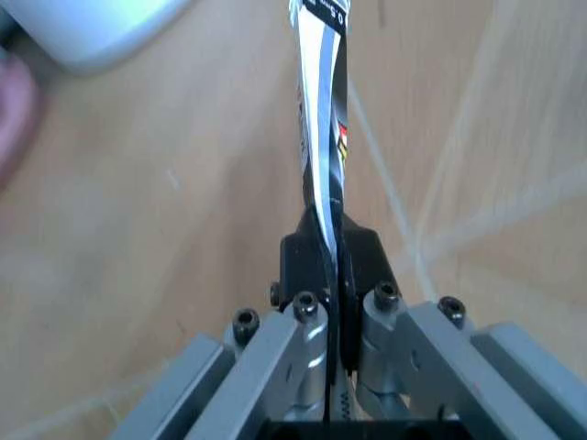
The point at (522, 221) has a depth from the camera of 16 centimetres.
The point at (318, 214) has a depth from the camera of 11 centimetres.
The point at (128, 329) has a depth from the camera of 23 centimetres.
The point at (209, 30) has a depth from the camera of 35 centimetres.
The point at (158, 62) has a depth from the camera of 37 centimetres.
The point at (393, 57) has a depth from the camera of 24 centimetres.
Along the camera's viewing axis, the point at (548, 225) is 16 centimetres out.
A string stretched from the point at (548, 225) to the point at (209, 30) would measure 35 centimetres.
